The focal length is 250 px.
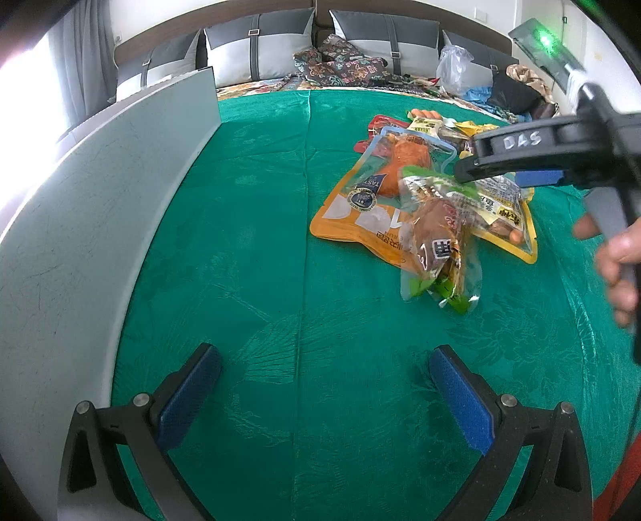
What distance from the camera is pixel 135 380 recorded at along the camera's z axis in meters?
0.10

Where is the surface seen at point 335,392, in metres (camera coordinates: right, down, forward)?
(0.005, 0.052, 0.101)

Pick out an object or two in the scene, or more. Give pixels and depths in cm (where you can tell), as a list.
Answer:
- tall grey panel (100, 221)
- yellow-bordered clear pack (509, 217)
- drumstick (373, 192): 17.2 cm
- green-edged clear pack (437, 241)
- green cloth (281, 281): 13.5 cm

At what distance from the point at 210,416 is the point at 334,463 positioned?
0.06m

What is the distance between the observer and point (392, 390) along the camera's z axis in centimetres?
10.0

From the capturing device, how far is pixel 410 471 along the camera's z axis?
0.08 m

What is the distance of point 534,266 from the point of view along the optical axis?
0.14m

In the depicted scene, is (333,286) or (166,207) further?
(166,207)

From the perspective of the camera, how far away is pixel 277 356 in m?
0.11

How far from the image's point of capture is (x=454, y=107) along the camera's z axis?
41.5 centimetres

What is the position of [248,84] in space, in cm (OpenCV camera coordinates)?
(-33.1, -83.6, 81.0)

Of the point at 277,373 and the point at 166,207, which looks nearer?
the point at 277,373

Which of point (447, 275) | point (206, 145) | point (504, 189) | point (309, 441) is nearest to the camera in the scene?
point (309, 441)

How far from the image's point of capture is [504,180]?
168mm

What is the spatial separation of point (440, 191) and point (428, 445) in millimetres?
153

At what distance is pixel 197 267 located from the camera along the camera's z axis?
0.461ft

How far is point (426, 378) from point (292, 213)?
0.13 m

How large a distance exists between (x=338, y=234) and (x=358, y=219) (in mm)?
20
